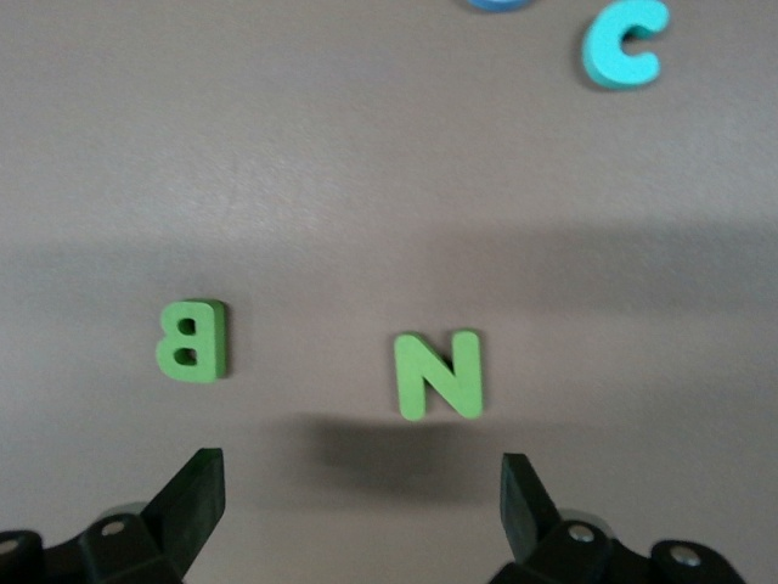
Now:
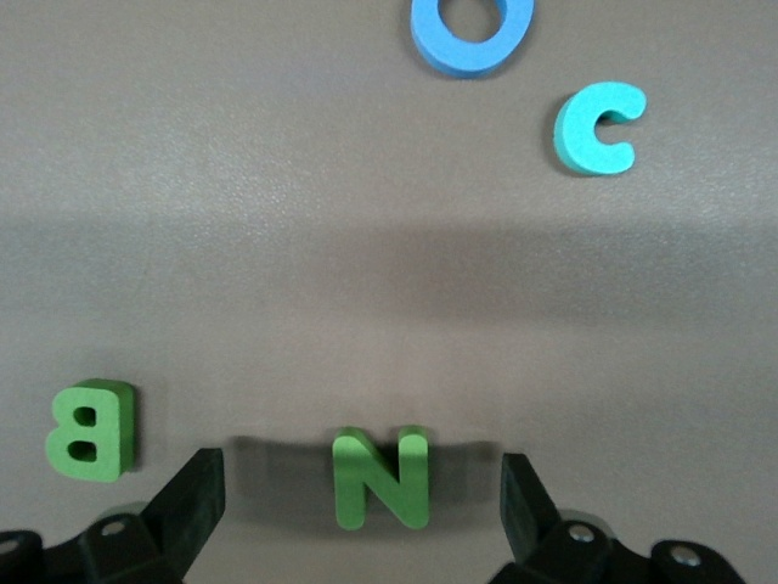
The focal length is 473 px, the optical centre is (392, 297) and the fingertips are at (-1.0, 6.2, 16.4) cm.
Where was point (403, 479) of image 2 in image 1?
[457, 372]
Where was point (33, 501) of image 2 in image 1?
[148, 403]
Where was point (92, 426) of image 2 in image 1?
[193, 335]
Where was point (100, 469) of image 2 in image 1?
[200, 371]
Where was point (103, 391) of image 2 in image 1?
[201, 304]
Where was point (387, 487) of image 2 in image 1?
[443, 380]
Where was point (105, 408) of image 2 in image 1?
[202, 319]
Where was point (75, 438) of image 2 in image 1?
[179, 345]
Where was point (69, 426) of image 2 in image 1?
[174, 335]
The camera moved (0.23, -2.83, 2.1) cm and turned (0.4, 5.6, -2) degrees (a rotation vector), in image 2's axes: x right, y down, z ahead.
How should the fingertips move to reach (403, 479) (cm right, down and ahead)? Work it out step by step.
In image 1: (457, 372)
Lens distortion: small
Corrected for the turn = (457, 372) rotated by (-0.4, -5.6, 2) degrees = (408, 376)
Shift in y = 376 − 479 = -103 px
Pixels from centre = 376 − 297 = 79 px
Depth = (focal length × move down − pixels from centre × move ahead) / shift = (473 × (-2.83) − 79 × 2.1) / (-103) = (-1338.59 − 165.9) / (-103) = -1504.49 / (-103) = 14.6 cm
Right of the camera = (x − centre x) × depth / focal length = (403 − 392) × 14.6 / 473 = 0.3 cm
Down from the camera = (y − centre y) × depth / focal length = (479 − 297) × 14.6 / 473 = 5.6 cm
From the fingertips = (right, down, depth) − fingertips = (0.3, 5.6, 14.6) − (-1.0, 6.2, 16.4) = (1.3, -0.6, -1.8) cm
Would closing now pinch that exact spot? yes
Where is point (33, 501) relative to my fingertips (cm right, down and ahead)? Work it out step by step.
In image 1: (148, 403)
Lens distortion: small
Corrected for the turn = (148, 403) rotated by (-0.4, -5.6, 2) degrees = (82, 403)
Shift in y = 403 − 501 = -98 px
Pixels from centre = 403 − 297 = 106 px
Depth = (focal length × move down − pixels from centre × move ahead) / shift = (473 × (-2.83) − 106 × 2.1) / (-98) = (-1338.59 − 222.6) / (-98) = -1561.19 / (-98) = 15.9 cm
Right of the camera ≈ -12.2 cm
Down from the camera ≈ 7.0 cm
From the fingertips = (right, down, depth) − fingertips = (-12.2, 7.0, 15.9) − (-1.0, 6.2, 16.4) = (-11.2, 0.8, -0.5) cm
Would closing now pinch that exact spot? no
